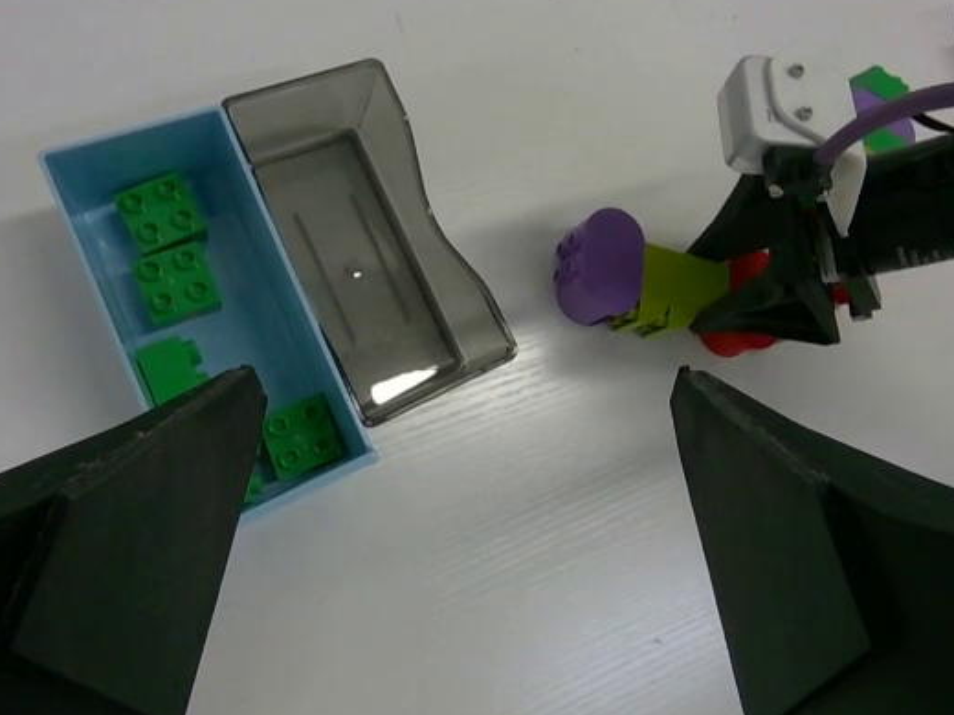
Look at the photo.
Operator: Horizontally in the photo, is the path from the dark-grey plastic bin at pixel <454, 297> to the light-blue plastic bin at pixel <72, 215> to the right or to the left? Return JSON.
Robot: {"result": "left"}
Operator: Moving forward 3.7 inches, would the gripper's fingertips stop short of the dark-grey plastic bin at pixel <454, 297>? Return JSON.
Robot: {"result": true}
